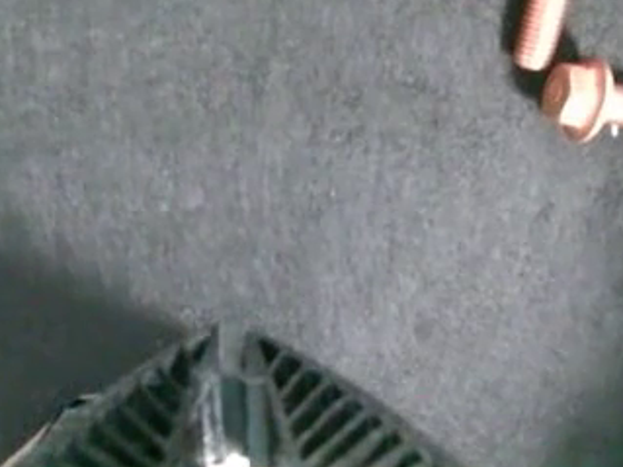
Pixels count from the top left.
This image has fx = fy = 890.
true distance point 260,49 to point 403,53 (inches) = 1.3
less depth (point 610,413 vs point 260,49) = point 260,49
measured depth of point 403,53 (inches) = 8.3
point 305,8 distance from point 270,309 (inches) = 3.1
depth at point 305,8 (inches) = 8.1
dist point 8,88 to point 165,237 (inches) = 2.0
